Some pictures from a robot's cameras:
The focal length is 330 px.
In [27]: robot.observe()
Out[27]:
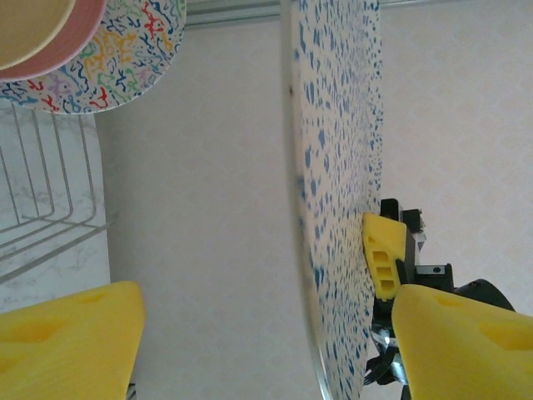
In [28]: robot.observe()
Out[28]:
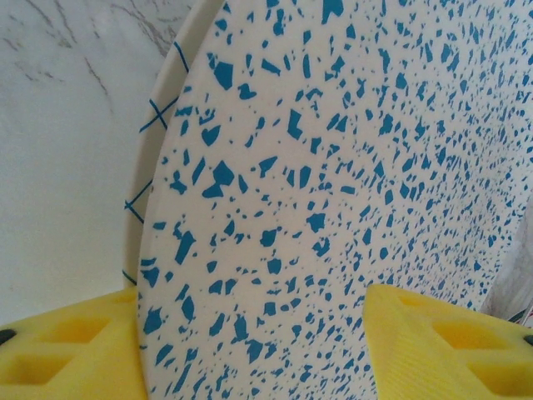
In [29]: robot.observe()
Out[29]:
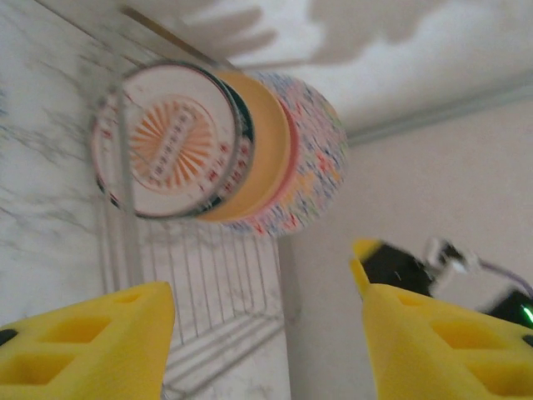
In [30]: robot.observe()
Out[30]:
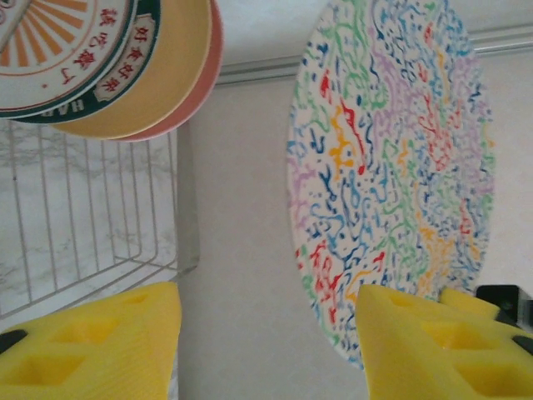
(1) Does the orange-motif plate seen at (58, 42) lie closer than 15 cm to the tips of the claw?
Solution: no
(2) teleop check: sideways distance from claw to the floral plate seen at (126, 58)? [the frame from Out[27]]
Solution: left 16.1 cm
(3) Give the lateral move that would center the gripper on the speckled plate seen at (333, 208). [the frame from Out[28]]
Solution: right 2.2 cm
